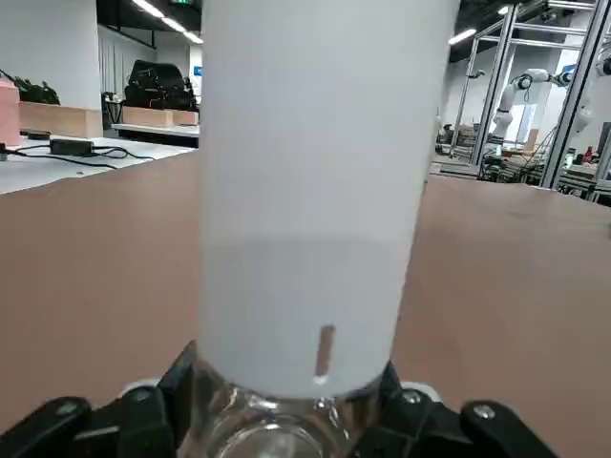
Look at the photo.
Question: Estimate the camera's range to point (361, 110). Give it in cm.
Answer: Point (361, 110) has a depth from the camera of 7.9 centimeters.

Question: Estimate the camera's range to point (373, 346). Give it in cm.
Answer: Point (373, 346) has a depth from the camera of 10.2 centimeters.

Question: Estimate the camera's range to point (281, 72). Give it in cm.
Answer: Point (281, 72) has a depth from the camera of 7.6 centimeters.

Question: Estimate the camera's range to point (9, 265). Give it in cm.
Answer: Point (9, 265) has a depth from the camera of 29.0 centimeters.

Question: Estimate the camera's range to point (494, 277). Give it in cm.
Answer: Point (494, 277) has a depth from the camera of 38.5 centimeters.

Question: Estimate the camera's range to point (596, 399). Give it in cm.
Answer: Point (596, 399) has a depth from the camera of 21.3 centimeters.

